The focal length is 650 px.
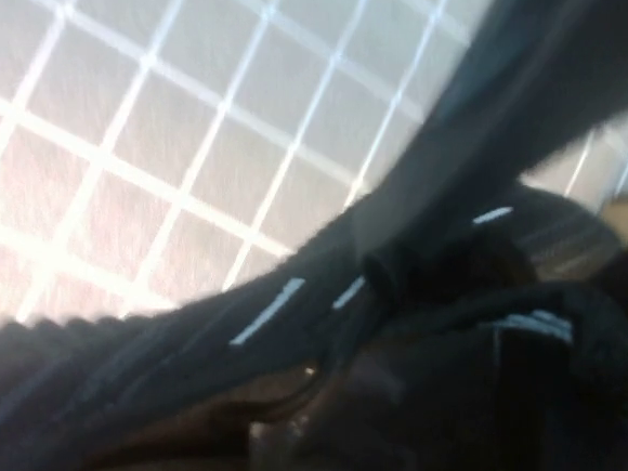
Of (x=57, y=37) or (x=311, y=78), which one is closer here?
(x=57, y=37)

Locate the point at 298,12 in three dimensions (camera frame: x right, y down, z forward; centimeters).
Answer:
(-0.8, -10.9, 32.3)

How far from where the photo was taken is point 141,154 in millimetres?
301

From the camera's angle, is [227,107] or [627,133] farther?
[627,133]

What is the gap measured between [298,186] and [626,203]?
0.641ft

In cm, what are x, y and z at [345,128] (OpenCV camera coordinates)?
(1.6, -5.5, 33.5)

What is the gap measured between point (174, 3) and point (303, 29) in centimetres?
6.3

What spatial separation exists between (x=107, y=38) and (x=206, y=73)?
4.5cm

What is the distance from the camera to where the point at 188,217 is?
1.019 feet

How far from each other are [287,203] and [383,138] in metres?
0.063

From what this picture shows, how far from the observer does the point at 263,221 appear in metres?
0.323

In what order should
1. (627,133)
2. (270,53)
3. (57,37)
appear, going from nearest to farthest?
(57,37), (270,53), (627,133)

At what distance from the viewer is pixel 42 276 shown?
0.951 feet

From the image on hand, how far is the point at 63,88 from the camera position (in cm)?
28.8

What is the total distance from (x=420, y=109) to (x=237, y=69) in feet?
0.330

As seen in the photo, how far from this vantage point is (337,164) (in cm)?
33.5

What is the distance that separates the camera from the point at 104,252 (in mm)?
298

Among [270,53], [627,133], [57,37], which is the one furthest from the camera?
[627,133]

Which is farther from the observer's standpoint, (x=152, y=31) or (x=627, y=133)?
(x=627, y=133)

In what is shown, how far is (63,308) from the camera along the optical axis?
29.4cm

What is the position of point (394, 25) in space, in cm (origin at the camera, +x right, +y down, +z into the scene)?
(4.2, -10.9, 34.1)

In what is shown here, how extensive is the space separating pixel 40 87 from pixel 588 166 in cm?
29.8

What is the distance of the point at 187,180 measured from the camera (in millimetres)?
309
